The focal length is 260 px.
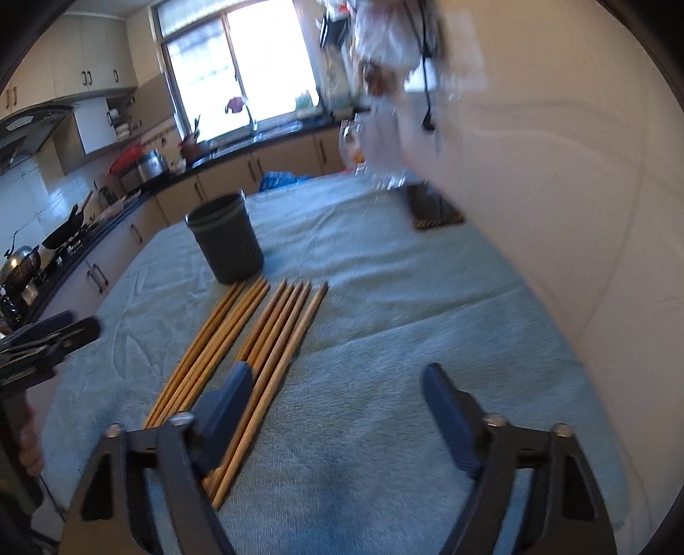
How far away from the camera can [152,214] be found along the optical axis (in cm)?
130.4

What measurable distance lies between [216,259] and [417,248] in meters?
0.249

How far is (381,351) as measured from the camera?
0.687 ft

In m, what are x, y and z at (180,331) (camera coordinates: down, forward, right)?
(0.045, 0.278, -0.192)

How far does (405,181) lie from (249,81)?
6.064 feet

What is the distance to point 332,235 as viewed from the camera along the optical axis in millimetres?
371

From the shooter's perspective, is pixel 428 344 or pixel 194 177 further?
pixel 194 177

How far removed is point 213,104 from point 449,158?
1.946 meters

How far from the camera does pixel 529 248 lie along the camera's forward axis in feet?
1.197

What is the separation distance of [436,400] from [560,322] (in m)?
0.384

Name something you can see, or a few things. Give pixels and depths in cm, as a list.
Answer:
- chopsticks (259, 346): 23.3 cm

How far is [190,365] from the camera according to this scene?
233mm

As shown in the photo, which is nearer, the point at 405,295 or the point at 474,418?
the point at 474,418

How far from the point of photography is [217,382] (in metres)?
0.214

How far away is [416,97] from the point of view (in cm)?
59.9

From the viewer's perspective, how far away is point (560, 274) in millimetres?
293

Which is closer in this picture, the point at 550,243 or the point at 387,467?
the point at 387,467

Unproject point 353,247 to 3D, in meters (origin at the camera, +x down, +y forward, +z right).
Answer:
(-0.061, 0.335, 0.021)
